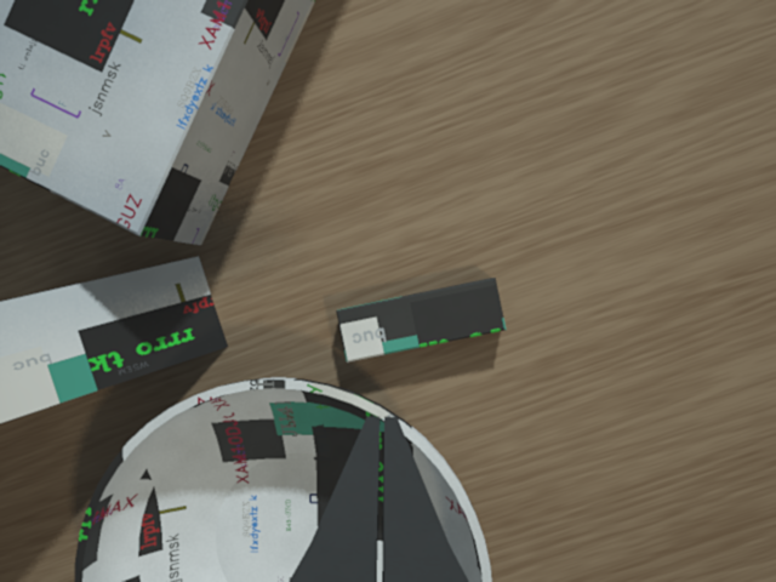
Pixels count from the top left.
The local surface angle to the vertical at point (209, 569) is 63 degrees.
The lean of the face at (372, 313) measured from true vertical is 90 degrees.
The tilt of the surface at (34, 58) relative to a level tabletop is 0 degrees.
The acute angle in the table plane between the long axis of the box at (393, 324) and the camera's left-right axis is 12 degrees.
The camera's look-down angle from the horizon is 86 degrees.
